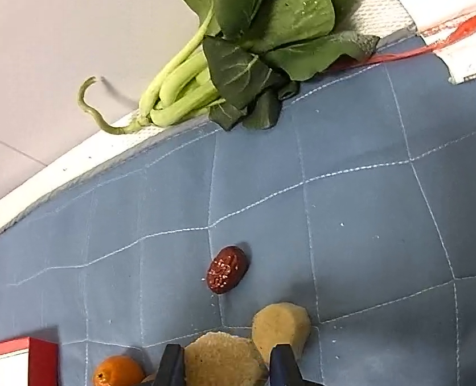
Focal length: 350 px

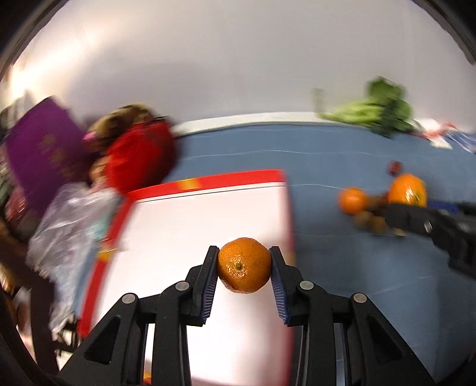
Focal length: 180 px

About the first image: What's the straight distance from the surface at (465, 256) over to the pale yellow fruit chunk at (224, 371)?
About 11.3 centimetres
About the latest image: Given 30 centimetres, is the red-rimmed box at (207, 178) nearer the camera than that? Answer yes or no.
Yes
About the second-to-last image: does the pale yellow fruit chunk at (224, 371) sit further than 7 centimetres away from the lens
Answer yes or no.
Yes
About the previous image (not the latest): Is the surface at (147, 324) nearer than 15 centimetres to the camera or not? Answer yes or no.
No
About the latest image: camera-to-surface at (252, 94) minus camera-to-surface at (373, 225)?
About 17.0 centimetres
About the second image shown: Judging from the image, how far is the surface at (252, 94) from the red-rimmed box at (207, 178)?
About 23.0 centimetres
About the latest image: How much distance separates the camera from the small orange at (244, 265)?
About 9.3 centimetres
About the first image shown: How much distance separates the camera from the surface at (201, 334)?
About 18.7 centimetres
